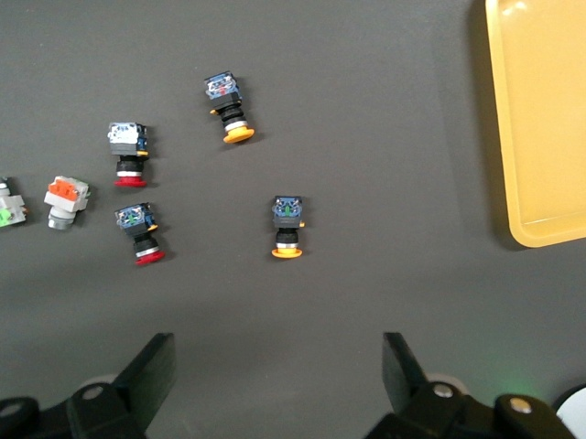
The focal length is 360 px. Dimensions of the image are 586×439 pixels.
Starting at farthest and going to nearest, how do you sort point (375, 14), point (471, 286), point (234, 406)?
point (234, 406), point (471, 286), point (375, 14)

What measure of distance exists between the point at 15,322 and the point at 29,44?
37.5 centimetres

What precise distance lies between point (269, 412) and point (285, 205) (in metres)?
0.321

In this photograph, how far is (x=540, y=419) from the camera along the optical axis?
0.296 feet

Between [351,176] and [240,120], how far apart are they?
0.515 ft

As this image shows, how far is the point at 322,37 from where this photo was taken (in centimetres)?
42.9

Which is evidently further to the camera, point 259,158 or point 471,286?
point 471,286

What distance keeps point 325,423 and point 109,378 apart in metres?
0.329

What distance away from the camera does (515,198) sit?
439mm

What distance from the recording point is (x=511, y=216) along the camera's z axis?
1.455ft

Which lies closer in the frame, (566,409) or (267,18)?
(267,18)

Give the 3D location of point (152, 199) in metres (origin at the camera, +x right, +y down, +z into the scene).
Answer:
(-0.189, -0.028, 0.468)

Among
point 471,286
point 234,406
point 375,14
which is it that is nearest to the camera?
point 375,14

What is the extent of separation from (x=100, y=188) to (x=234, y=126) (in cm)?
20.2

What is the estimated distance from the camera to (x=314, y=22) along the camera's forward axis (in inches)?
16.74

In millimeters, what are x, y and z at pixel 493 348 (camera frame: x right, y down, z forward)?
(287, 186, 510)

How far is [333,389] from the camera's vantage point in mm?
522

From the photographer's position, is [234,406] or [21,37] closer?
[21,37]

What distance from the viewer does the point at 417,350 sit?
1.675ft

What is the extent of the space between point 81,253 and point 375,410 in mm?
481

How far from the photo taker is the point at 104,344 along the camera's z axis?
0.508 m

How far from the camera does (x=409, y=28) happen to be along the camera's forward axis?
1.396 ft

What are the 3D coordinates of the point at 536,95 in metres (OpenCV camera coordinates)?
(0.299, -0.156, 0.436)
